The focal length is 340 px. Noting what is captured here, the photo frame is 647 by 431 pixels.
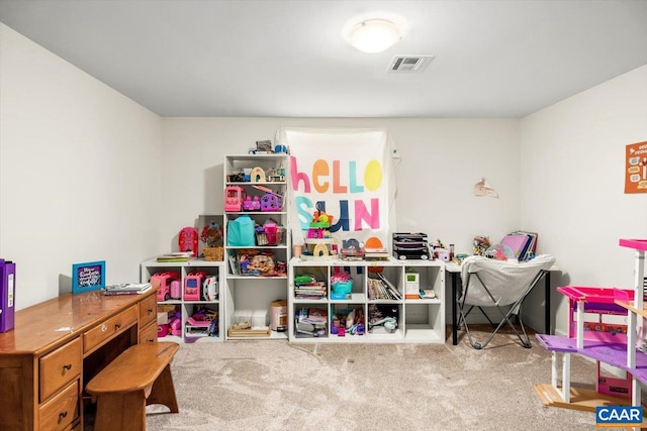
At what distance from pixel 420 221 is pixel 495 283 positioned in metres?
1.11

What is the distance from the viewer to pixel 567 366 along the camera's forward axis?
2271mm

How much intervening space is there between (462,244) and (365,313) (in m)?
1.45

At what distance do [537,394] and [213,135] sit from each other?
3.82m

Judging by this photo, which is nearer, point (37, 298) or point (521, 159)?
point (37, 298)

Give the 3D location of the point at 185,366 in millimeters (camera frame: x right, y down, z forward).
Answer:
(-1160, 1275, 2854)

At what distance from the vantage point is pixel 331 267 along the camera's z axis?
3.67 metres

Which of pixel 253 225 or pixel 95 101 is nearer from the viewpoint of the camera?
pixel 95 101

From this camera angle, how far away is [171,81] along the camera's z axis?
2785 millimetres

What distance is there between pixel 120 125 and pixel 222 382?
95.4 inches

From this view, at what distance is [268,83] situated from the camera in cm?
284

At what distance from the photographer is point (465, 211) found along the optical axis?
3957mm

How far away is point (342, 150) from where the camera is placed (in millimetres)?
3871

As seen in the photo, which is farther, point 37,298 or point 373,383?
point 373,383

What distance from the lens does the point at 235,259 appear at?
3.58m

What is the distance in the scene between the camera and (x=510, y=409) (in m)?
2.23

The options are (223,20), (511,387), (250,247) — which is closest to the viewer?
(223,20)

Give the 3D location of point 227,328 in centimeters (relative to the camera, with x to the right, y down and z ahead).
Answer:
(-99, 117, 351)

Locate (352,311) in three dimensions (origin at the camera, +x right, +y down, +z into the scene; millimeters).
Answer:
(308, 1026, 3627)

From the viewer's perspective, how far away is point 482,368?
9.14ft

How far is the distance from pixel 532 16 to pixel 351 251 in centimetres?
238

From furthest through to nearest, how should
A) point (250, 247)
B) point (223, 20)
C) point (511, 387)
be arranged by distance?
point (250, 247) → point (511, 387) → point (223, 20)

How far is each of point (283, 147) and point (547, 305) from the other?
9.95ft
